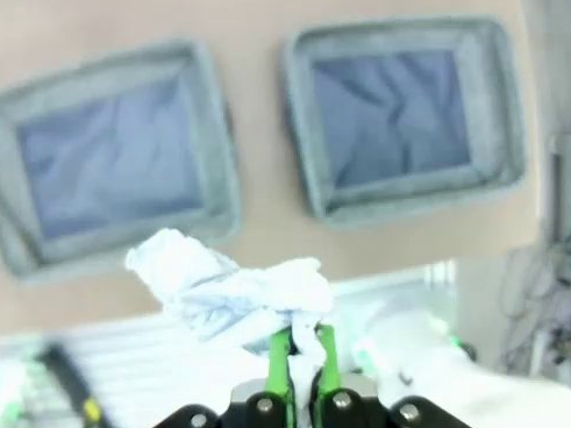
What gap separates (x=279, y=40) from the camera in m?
0.490

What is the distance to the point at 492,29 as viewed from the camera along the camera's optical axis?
1.503 feet

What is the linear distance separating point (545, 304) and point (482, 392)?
5.264 ft

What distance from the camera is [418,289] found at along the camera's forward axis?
731 millimetres

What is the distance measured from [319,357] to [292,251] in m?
0.416

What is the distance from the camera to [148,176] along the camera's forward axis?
489mm

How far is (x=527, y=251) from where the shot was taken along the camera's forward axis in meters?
1.642

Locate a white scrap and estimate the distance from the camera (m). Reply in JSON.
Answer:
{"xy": [232, 289], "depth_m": 0.132}

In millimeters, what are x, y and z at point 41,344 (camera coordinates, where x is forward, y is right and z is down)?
(639, -431, 223)

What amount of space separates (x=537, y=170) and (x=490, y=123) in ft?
0.441

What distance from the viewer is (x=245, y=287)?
5.16 inches

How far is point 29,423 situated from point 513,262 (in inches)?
70.29

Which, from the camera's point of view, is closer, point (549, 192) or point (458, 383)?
point (458, 383)

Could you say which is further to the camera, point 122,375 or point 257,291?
point 122,375

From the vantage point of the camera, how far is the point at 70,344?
2.176 feet

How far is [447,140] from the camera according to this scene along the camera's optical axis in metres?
0.541

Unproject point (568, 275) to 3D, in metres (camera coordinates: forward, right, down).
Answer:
(1.518, 1.201, 0.237)
